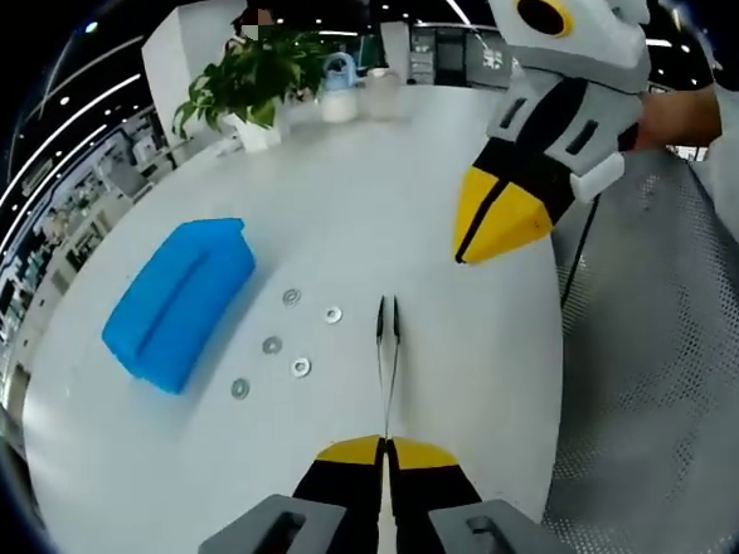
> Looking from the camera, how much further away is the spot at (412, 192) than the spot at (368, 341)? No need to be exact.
13 centimeters.
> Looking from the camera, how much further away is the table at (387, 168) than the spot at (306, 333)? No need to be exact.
18 centimeters.
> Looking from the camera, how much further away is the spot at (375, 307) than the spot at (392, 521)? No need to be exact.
11 centimeters.
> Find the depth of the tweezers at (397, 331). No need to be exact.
19 centimeters.
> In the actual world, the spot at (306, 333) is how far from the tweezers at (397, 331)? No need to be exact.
7 centimeters.
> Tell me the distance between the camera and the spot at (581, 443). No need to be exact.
11 centimeters.
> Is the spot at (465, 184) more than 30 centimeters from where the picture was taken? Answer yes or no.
No.
